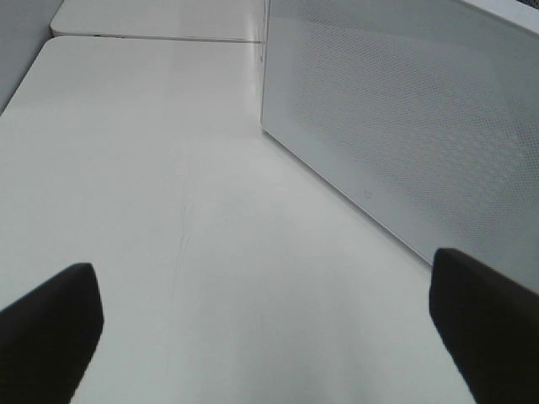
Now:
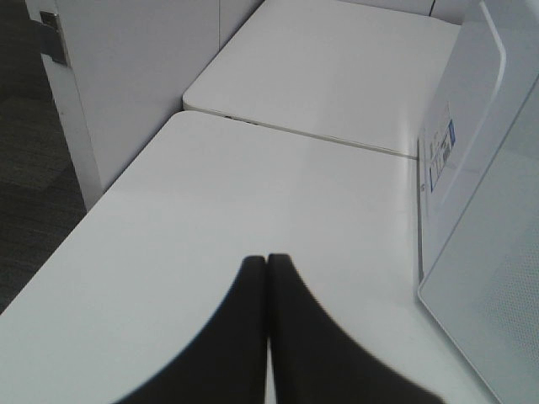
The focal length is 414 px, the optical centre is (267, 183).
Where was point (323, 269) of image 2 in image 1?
[196, 128]
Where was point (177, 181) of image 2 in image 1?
[64, 92]
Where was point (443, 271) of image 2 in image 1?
[268, 101]
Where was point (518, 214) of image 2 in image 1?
[288, 41]
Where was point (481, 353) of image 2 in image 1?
[299, 146]
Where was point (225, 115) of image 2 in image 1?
[94, 35]
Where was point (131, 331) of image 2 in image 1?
[58, 193]
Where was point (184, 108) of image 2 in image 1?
[54, 34]
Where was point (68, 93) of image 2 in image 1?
out of view
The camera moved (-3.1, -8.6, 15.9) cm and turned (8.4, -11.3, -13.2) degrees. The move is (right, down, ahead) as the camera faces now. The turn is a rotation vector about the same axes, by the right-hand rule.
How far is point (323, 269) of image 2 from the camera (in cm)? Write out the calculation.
Same point in image 1: (196, 128)
Lens distortion: small
Corrected for the turn = (196, 128) rotated by (-8.4, 11.3, 13.2) degrees = (285, 184)
Disparity in y = 184 − 269 = -85 px
Pixels from centre = 184 − 183 = 1 px
Depth = (focal length × move down − pixels from centre × move ahead) / disparity = (414 × (-8.6) − 1 × 15.9) / (-85) = (-3560.4 − 15.9) / (-85) = -3576.3 / (-85) = 42.1 cm
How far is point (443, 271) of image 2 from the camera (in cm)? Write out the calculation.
Same point in image 1: (268, 101)
Lens distortion: small
Corrected for the turn = (268, 101) rotated by (-8.4, 11.3, 13.2) degrees = (361, 173)
Disparity in y = 173 − 271 = -98 px
Pixels from centre = 173 − 183 = -10 px
Depth = (focal length × move down − pixels from centre × move ahead) / disparity = (414 × (-8.6) − (-10) × 15.9) / (-98) = (-3560.4 − (-159)) / (-98) = -3401.4 / (-98) = 34.7 cm
